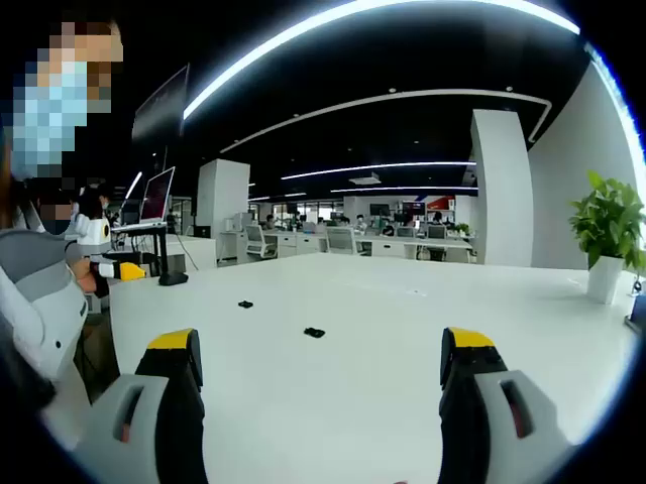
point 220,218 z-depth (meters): 4.66
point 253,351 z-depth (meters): 0.26
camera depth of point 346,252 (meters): 2.75
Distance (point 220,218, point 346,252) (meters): 3.42
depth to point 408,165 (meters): 4.74
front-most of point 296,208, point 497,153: point 497,153
